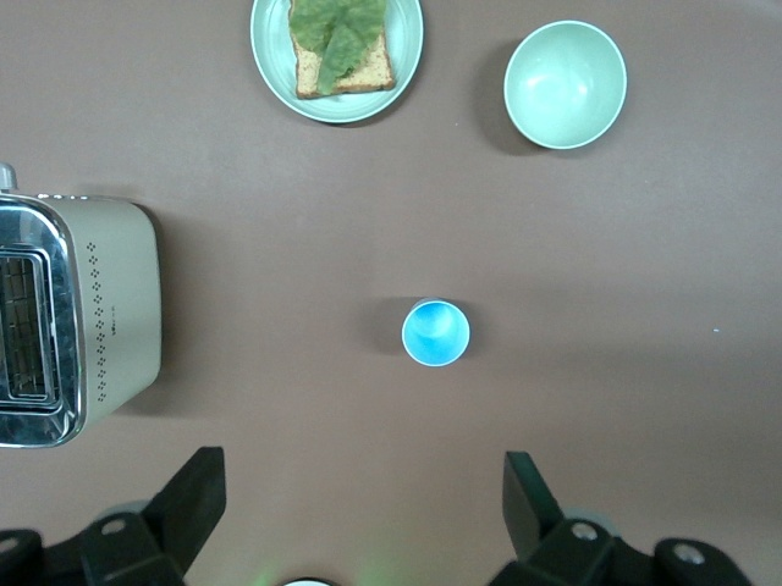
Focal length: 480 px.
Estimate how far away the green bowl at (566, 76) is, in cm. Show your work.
Real size ≈ 13.3 cm
Opposite edges: (505, 84), (626, 84)
Apparent size = 626 - 505 = 121 px
Depth = focal length * real size / apparent size = 480 * 13.3 / 121 = 52.8 cm
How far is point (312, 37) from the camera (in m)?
0.538
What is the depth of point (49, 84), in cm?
57.9
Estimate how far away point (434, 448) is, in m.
0.659
